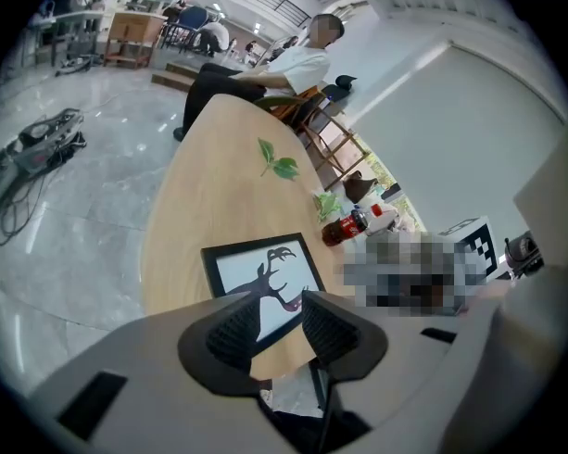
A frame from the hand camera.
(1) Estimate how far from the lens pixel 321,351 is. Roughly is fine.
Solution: The camera sees pixel 321,351 at a depth of 7 centimeters.
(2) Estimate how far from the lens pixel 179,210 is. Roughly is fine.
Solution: The camera sees pixel 179,210 at a depth of 17 centimeters.
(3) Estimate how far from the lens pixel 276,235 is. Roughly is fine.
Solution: The camera sees pixel 276,235 at a depth of 28 centimeters.
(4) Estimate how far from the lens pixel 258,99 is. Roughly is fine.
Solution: The camera sees pixel 258,99 at a depth of 65 centimeters.
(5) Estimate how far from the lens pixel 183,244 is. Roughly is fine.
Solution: The camera sees pixel 183,244 at a depth of 16 centimeters.
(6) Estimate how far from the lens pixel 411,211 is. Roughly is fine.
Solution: The camera sees pixel 411,211 at a depth of 88 centimeters.
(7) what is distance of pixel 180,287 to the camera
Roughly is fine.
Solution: In this image, the depth of pixel 180,287 is roughly 14 centimeters.
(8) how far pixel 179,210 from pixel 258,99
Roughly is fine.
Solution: The actual distance between pixel 179,210 and pixel 258,99 is close to 87 centimeters.
